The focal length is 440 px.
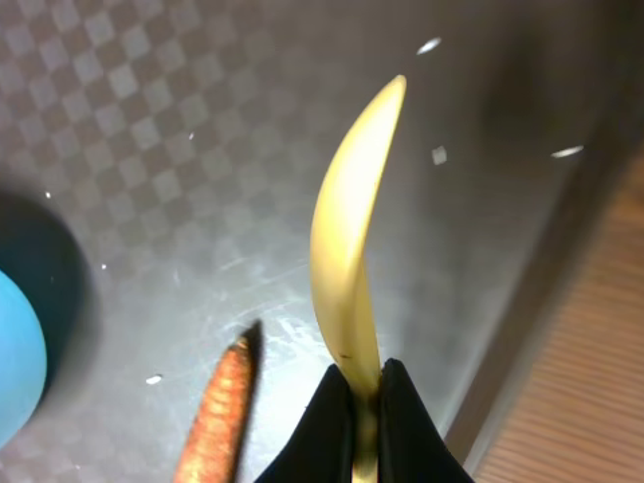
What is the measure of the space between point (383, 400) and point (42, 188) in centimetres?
19.6

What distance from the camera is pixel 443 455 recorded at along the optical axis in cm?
6.1

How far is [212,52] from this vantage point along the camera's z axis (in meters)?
0.186

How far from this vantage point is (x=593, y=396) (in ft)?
0.570

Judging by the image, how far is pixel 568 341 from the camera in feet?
0.570

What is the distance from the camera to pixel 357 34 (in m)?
0.173

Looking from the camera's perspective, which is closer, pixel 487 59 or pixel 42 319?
pixel 487 59

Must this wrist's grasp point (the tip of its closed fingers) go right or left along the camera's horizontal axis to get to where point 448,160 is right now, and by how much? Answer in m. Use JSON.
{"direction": "right", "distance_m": 0.044}

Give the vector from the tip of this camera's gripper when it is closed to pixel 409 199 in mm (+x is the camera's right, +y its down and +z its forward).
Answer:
(29, -52, 82)

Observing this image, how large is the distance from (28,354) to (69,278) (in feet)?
0.119

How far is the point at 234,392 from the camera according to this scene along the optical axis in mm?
187

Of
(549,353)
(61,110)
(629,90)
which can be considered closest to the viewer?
(629,90)

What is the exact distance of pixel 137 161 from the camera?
0.198 metres

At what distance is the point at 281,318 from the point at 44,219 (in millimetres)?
120

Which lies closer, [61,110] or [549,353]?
[549,353]

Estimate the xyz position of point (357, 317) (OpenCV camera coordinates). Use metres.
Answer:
(0.007, 0.014, 0.083)

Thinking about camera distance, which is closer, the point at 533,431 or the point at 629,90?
the point at 629,90

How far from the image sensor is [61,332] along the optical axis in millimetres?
216

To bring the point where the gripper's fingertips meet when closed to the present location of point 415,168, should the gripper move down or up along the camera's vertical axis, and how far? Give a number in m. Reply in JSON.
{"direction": "up", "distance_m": 0.064}

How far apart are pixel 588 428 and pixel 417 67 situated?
6.57 inches

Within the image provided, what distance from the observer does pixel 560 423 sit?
178mm

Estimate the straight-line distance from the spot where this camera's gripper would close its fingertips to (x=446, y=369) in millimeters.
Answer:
100

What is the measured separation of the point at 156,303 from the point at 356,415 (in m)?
0.145

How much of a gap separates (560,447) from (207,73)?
220 mm

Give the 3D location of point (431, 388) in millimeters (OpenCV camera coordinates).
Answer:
(47, 63, 184)

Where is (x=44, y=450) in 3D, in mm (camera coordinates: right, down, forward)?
(-137, 104, 226)

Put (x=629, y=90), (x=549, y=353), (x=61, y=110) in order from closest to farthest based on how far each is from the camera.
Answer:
(x=629, y=90) → (x=549, y=353) → (x=61, y=110)
